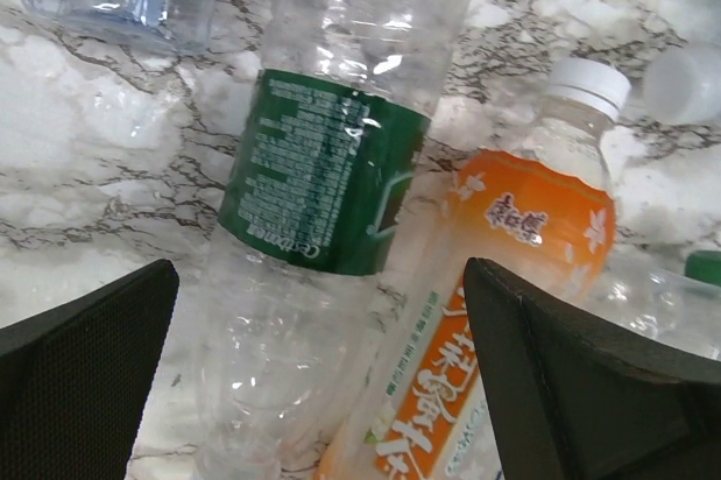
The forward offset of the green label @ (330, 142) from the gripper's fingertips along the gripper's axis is 3 cm.
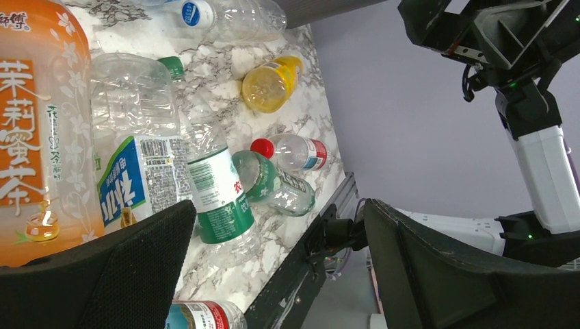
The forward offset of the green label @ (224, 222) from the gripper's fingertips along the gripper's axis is 7 cm.
